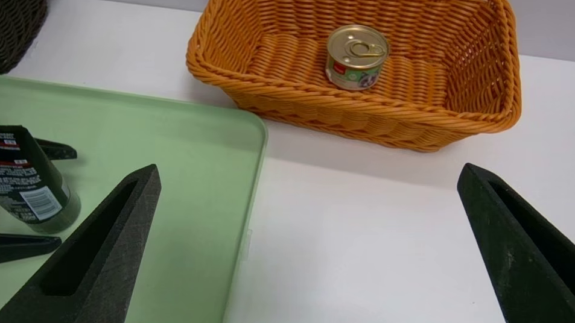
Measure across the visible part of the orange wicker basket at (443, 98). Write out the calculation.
Real span ~ 29.6 cm
Opposite edges: (194, 32), (518, 77)
Apparent span = sqrt((518 - 194)**2 + (77 - 32)**2) = 327 px
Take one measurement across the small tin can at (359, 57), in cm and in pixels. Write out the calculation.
Real span ~ 6.0 cm
Opposite edges: (328, 55), (385, 59)
Apparent span = sqrt((385 - 328)**2 + (59 - 55)**2) = 57 px
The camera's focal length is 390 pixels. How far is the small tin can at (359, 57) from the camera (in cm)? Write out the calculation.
Depth = focal length * real span / apparent span = 390 * 6.0 / 57 = 41.1 cm
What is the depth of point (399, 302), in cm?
33.1
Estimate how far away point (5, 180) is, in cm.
29.2
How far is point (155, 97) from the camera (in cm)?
42.4
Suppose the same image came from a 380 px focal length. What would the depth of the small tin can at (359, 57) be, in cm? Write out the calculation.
Depth = focal length * real span / apparent span = 380 * 6.0 / 57 = 40.0 cm
